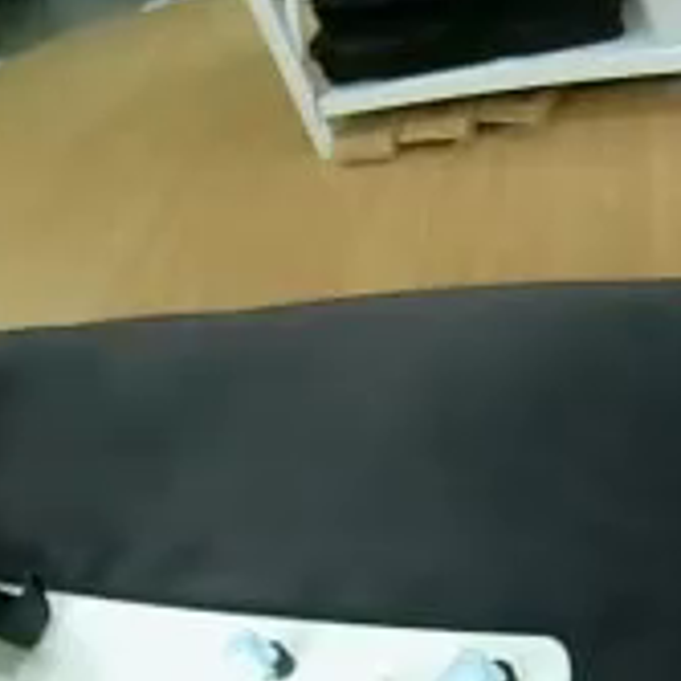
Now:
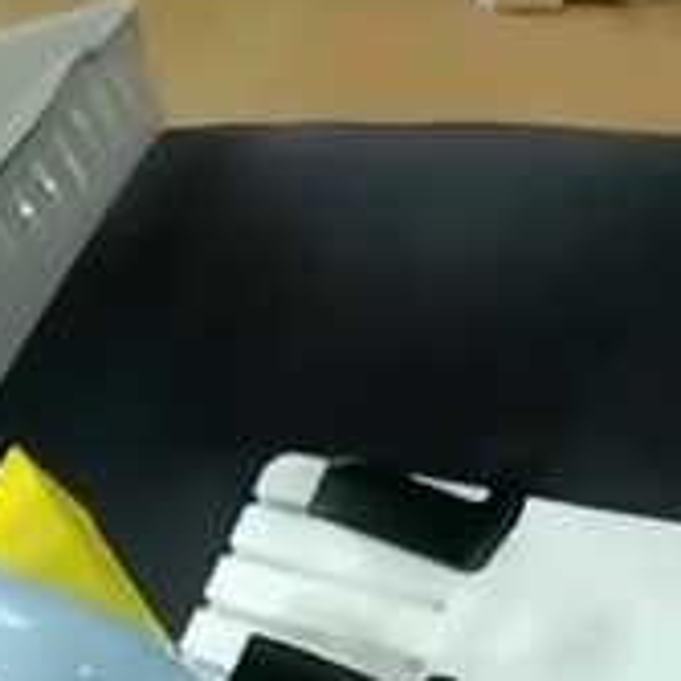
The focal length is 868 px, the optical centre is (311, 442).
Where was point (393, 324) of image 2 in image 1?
[32, 488]
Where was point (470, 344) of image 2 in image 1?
[74, 498]
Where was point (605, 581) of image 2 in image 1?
[113, 657]
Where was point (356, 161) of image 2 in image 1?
[39, 361]
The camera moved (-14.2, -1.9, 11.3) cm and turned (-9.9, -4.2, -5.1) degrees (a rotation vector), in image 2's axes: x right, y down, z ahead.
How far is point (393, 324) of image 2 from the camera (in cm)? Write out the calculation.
Same point in image 1: (32, 488)
Lens distortion: too large to triangulate
Depth by eye ≈ 32.4 cm
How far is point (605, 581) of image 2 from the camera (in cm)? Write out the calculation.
Same point in image 1: (113, 657)
Lens distortion: too large to triangulate
Depth by eye ≈ 23.3 cm
